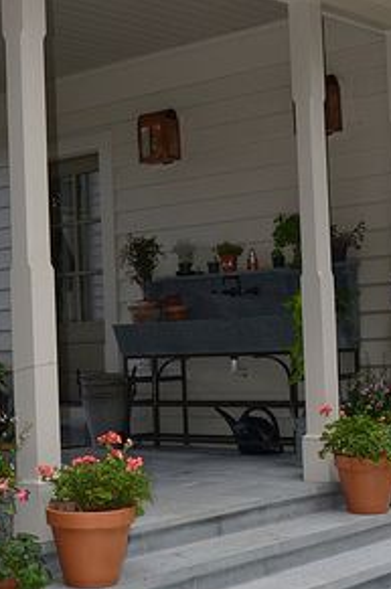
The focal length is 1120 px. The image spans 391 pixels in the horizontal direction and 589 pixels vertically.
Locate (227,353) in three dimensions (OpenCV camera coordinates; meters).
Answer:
(0.19, 0.35, 6.69)

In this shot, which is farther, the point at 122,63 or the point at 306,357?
the point at 122,63

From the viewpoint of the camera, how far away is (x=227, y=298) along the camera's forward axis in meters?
7.04

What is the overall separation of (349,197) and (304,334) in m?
1.46

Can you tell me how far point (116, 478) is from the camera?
3.84 m

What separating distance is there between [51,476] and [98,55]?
4.07 meters

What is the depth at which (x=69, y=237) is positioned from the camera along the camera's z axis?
8.13 meters

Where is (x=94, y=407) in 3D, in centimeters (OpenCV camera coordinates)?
(-64, 71, 699)

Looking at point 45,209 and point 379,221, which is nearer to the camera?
point 45,209

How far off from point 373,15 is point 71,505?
3.48 meters

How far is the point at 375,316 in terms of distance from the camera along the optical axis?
672 cm

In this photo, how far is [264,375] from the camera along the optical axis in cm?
712

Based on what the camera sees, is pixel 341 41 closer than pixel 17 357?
No

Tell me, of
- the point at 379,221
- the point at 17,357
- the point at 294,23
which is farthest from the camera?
the point at 379,221

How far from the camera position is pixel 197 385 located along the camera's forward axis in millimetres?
7440

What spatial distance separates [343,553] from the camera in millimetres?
4933

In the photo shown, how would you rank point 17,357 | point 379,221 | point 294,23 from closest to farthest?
point 17,357
point 294,23
point 379,221

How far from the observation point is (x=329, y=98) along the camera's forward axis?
21.6 feet

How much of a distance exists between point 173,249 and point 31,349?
3517 mm

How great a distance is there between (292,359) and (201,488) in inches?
45.6

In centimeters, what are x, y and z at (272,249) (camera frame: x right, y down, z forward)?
(48, -28, 710)

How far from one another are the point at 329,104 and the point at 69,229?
238cm

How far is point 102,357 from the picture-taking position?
785 centimetres
